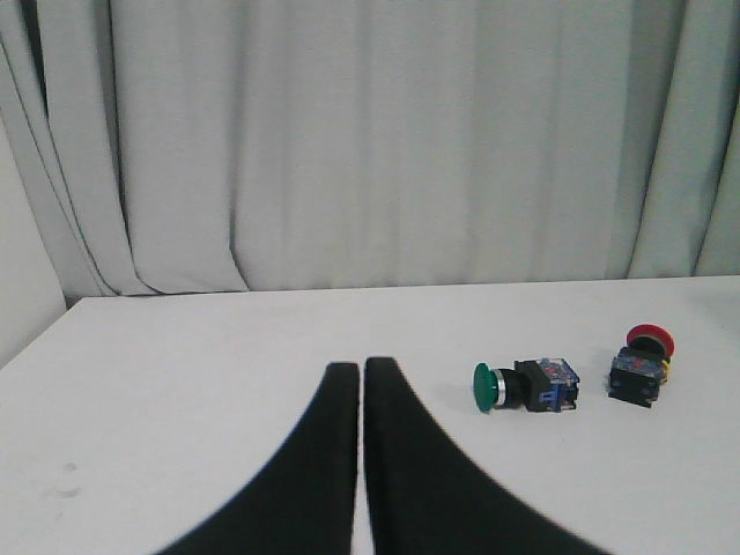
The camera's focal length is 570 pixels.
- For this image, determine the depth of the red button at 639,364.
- Approximately 46.6 cm
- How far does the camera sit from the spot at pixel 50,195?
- Approximately 62.5 cm
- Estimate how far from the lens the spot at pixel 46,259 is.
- Approximately 66.8 cm
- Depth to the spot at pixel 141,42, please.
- Approximately 55.0 cm
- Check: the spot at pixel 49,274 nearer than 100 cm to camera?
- Yes
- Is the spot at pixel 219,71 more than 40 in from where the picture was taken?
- No
